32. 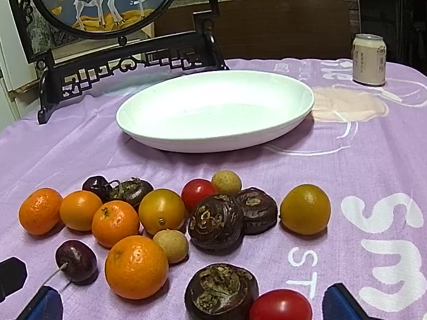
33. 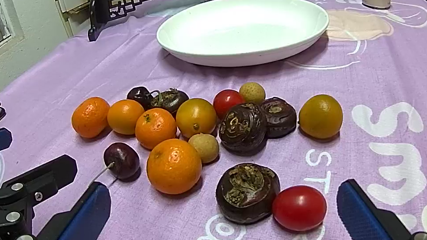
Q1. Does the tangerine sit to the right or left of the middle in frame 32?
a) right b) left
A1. b

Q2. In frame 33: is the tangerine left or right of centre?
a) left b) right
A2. a

